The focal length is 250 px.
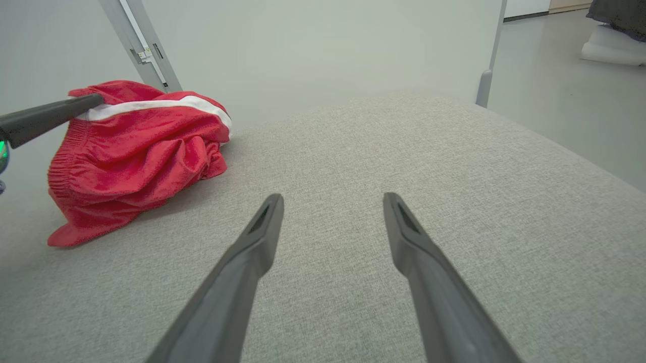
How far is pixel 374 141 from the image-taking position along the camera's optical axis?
31.8 cm

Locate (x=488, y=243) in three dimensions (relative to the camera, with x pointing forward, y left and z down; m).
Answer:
(0.188, -0.125, 0.048)

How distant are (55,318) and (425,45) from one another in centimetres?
90.8

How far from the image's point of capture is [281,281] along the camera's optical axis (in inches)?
7.37

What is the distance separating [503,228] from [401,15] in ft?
2.25

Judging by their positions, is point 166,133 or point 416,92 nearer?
point 166,133

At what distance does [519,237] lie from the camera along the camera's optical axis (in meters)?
0.19

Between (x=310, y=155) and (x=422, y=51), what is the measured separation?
2.087ft

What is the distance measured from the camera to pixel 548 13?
2.65 m

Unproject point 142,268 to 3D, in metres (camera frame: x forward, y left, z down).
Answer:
(0.211, 0.155, 0.076)

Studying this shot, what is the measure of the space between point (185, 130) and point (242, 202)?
0.11m

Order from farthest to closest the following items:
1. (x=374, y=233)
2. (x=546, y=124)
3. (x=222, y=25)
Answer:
(x=546, y=124)
(x=222, y=25)
(x=374, y=233)

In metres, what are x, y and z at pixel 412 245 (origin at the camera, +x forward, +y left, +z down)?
(0.081, -0.029, 0.021)

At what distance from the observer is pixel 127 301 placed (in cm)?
19.0

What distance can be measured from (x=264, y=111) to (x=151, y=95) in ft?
1.50

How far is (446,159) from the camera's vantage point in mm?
272

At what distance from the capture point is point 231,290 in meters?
0.07

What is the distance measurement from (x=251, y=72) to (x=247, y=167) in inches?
18.11

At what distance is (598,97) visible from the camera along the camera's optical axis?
1172 mm

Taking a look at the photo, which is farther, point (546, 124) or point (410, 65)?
point (546, 124)

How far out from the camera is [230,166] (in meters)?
0.32

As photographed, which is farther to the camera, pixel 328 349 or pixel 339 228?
pixel 339 228

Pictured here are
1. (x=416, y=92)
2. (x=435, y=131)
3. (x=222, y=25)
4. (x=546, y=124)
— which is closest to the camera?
(x=435, y=131)
